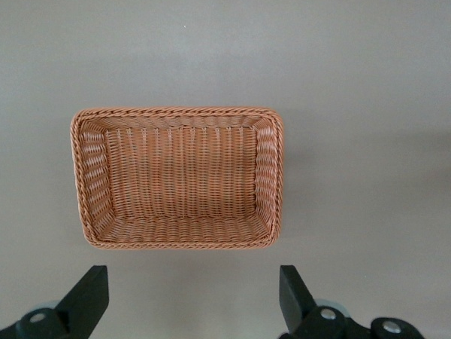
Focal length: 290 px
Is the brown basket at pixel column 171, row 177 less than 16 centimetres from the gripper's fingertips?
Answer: No.
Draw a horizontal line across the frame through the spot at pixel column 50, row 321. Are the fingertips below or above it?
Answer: Above.
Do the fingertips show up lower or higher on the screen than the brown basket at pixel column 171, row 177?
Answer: Lower.
